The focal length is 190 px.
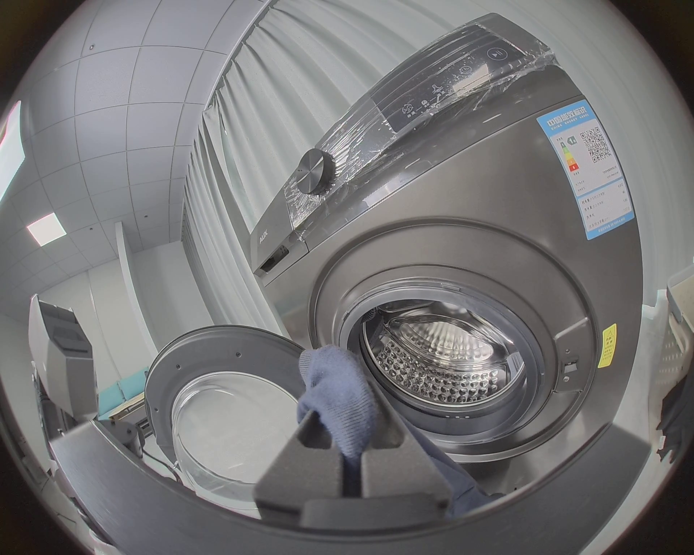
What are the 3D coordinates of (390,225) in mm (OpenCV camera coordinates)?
(47, -56, 199)

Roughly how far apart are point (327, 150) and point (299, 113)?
0.965 m

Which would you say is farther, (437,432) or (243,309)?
(243,309)

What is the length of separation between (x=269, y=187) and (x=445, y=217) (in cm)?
122.5

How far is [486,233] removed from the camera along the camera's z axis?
0.485 feet

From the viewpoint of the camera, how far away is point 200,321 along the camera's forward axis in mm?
3219

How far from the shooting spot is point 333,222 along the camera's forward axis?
240mm

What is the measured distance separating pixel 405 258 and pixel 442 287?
2.10 inches

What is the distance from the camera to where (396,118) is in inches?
5.76

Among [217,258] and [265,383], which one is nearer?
[265,383]

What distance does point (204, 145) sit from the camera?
1.382m

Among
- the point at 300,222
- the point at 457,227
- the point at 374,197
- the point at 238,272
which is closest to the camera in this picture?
the point at 457,227

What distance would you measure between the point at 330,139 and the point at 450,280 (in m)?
0.222

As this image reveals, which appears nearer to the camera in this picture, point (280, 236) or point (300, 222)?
point (300, 222)

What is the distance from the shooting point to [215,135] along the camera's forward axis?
1.245 m

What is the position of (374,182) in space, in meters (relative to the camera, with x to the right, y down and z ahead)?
(0.028, -0.101, 0.189)

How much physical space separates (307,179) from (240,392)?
0.379 m

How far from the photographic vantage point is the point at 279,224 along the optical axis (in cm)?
30.3

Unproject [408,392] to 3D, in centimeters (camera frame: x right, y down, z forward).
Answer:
(13.7, 26.4, 37.3)

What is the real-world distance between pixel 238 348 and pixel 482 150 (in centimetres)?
43.6

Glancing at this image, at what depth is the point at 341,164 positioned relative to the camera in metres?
0.199

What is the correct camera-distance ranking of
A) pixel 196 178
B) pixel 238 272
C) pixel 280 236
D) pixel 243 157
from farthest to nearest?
pixel 196 178
pixel 238 272
pixel 243 157
pixel 280 236

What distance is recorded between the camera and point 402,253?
0.212m
